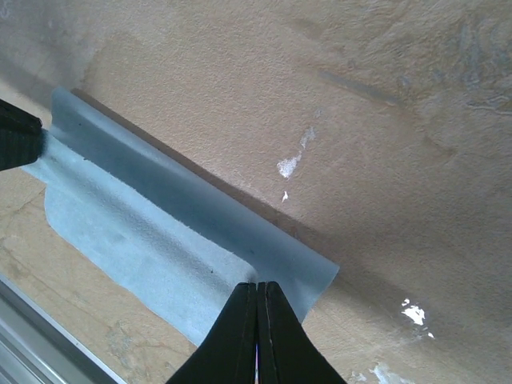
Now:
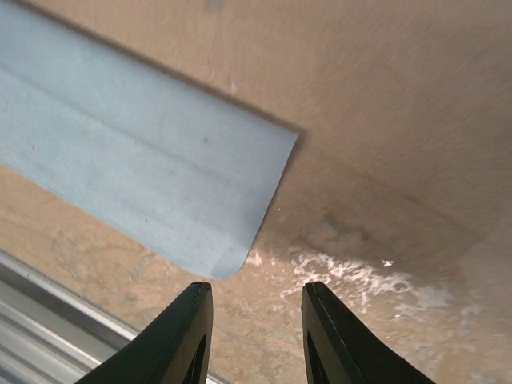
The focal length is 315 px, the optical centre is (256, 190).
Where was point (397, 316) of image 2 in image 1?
out of view
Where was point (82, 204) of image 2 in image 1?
[141, 304]
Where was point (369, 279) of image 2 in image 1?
out of view
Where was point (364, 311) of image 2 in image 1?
out of view
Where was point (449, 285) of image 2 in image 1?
out of view
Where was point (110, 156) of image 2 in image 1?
[174, 271]
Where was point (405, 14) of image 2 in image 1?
[466, 206]
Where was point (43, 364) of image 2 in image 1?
out of view
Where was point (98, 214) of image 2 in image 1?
[154, 315]
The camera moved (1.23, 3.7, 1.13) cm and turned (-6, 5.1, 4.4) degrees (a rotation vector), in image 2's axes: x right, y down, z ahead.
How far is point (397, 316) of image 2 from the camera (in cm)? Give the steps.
Match in image 1: out of view, so can't triangulate
Depth ≈ 11.1 cm
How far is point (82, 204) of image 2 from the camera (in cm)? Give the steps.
Match in image 1: (141, 304)
Lens distortion: small
With the camera's turn undone = (141, 304) rotated by (6, -5.1, -4.4) degrees = (121, 281)
Parallax in y = 281 − 204 = 77 px
Pixels from centre = 281 − 190 = 91 px
Depth = (focal length × move down − pixels from centre × move ahead) / parallax = (315 × 3.7 − 91 × 1.13) / 77 = (1165.5 − 102.83) / 77 = 1062.67 / 77 = 13.8 cm
